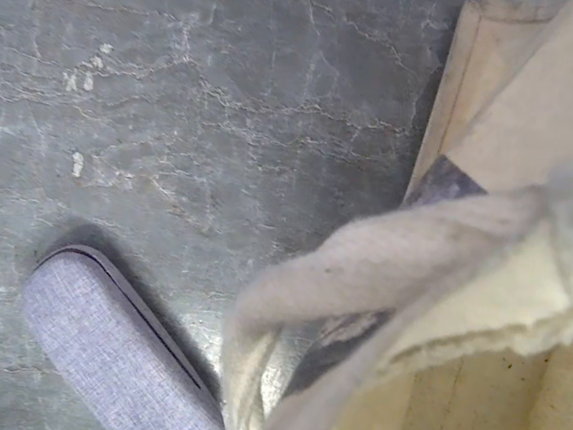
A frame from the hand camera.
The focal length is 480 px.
[request] How far away does the grey case seen at (123, 361) sit from the point where this was shot?
[reply] 283 millimeters from the camera.
[request] How far away does the point at (124, 239) sit from the point where this was shot?
[reply] 305 millimeters from the camera.
[request] How far away does the point at (428, 138) sit from the point where this was shot?
[reply] 317 millimeters from the camera.
[request] How far away does the point at (10, 50) sit from the point where this was shot?
[reply] 280 millimeters from the camera.
[request] How far away does the point at (268, 206) sit from the point where this was shot?
[reply] 315 millimeters from the camera.
[request] How far away does the point at (493, 1) sit from the point where this was shot?
[reply] 311 millimeters from the camera.
